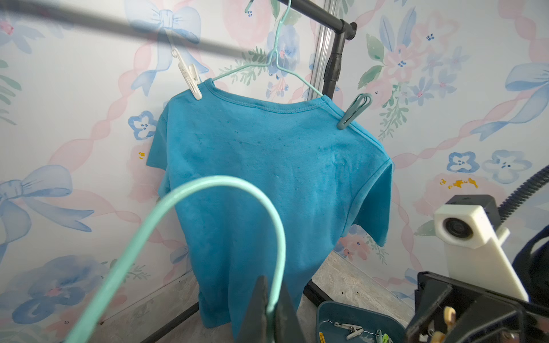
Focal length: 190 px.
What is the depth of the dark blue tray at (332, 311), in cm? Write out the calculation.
True size ≈ 22.0 cm
Opposite edges: (316, 321), (398, 321)
Apparent size = 398 − 316 = 82 px
Distance from the camera = focal length × true size / apparent size = 190 × 22.0 / 82 = 51.0 cm
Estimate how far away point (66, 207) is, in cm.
37.9
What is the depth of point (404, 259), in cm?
67.5
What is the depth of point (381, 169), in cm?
29.4
